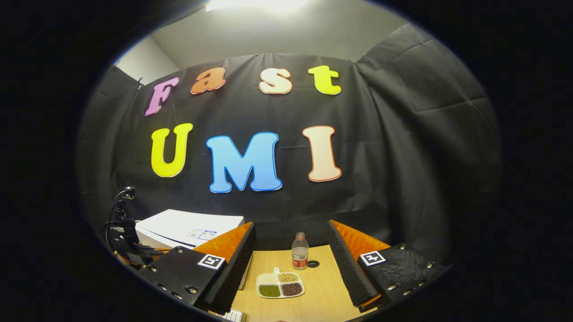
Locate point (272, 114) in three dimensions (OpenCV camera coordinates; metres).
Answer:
(-0.070, -0.271, 0.650)

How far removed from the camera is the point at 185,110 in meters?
0.566

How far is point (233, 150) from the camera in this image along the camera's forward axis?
619 mm

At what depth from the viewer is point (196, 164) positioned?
0.585 meters

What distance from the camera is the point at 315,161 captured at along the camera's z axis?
662 mm

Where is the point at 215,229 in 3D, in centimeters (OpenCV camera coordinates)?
(-24.4, 25.0, 38.9)

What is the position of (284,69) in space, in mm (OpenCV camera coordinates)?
(-20, -631, 666)

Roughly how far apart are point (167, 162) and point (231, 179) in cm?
37.7

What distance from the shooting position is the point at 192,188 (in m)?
0.576

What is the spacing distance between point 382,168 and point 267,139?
0.611 m

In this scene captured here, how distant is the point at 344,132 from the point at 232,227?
705mm

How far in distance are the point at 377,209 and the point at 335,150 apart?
0.434 m

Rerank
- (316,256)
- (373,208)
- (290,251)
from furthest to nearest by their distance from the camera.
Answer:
(373,208) > (290,251) > (316,256)

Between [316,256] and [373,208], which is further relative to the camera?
[373,208]

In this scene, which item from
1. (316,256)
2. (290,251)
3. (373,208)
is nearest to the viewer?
(316,256)

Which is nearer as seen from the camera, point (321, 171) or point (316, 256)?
point (316, 256)

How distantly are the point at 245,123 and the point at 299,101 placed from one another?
30.3 cm

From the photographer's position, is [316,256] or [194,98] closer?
[316,256]

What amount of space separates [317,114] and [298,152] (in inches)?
9.76

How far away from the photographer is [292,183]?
0.649 m

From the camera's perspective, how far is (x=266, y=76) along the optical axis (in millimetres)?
647

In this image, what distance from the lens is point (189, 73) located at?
56.5 cm

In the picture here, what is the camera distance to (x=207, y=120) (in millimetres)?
594
